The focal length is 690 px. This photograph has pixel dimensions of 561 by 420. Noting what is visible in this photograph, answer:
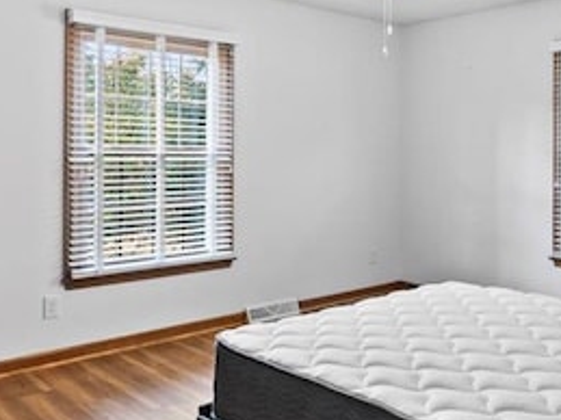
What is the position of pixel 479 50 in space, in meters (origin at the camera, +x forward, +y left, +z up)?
(5.43, -1.64, 1.31)

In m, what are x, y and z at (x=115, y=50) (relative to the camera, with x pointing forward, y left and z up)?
(4.53, 1.03, 1.03)

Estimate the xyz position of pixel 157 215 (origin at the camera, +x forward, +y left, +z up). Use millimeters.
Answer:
(4800, 806, -24)

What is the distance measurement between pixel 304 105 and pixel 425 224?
1.56m

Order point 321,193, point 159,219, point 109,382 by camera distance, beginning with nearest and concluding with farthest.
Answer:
1. point 109,382
2. point 159,219
3. point 321,193

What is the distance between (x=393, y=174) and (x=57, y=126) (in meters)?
3.01

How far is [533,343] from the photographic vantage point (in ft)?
8.26

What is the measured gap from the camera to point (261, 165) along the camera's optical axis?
528cm

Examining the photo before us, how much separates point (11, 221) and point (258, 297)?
74.2 inches

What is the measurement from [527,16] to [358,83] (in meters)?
1.52

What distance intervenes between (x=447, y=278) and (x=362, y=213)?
92 cm

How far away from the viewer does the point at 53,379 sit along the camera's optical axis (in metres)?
4.13

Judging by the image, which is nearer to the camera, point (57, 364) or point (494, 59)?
point (57, 364)

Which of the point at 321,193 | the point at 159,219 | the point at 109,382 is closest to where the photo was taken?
the point at 109,382

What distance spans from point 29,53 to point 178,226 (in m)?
1.47

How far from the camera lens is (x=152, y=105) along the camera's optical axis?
4722mm

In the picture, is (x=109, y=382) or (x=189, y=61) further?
(x=189, y=61)

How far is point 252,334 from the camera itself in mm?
2730

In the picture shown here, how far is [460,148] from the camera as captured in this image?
5.66 meters

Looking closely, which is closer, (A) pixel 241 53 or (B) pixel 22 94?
(B) pixel 22 94

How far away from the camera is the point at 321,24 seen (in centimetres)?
555

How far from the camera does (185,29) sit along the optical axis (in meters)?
4.76

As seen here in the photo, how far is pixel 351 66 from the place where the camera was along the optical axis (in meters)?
5.79
